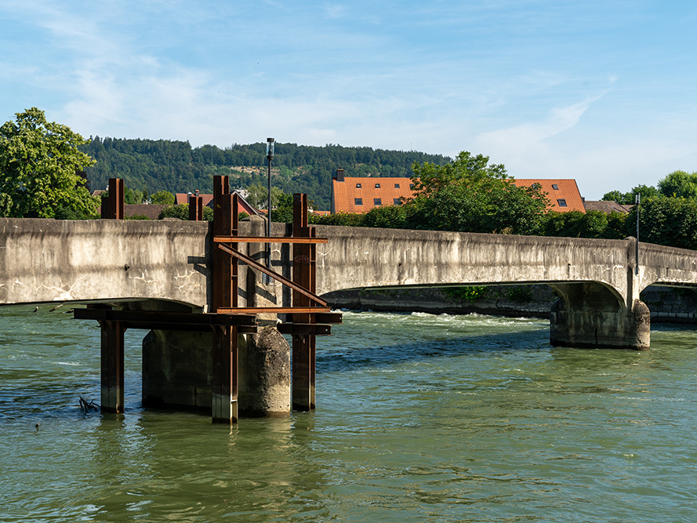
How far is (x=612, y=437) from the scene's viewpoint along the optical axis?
1790cm

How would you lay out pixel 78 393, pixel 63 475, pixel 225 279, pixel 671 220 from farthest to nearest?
pixel 671 220 → pixel 78 393 → pixel 225 279 → pixel 63 475

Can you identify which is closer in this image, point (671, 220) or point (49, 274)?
point (49, 274)

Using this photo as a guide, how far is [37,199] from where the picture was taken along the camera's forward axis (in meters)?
55.1

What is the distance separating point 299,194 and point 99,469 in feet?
25.0

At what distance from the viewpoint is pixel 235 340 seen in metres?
16.9

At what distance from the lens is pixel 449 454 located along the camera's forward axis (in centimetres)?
1617

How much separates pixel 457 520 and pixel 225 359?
6458 millimetres

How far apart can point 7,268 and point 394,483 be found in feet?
25.7

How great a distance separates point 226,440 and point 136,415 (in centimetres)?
340

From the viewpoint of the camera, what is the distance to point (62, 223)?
48.8 ft

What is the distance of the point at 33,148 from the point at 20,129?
2.38m

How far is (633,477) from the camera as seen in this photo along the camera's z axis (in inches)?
587

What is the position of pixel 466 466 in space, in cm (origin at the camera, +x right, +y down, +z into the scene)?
(226, 394, 1535)

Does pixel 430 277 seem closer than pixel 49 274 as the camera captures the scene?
No

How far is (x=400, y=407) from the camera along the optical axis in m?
20.9

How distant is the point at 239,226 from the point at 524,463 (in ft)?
26.1

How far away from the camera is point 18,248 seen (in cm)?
1427

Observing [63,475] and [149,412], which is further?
[149,412]

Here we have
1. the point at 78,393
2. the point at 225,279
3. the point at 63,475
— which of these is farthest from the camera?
the point at 78,393

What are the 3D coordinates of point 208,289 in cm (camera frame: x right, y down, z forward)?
(-302, 61, 1721)

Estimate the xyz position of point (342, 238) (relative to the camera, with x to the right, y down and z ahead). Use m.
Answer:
(-0.16, -0.58, 20.37)

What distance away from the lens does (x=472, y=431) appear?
18.3m
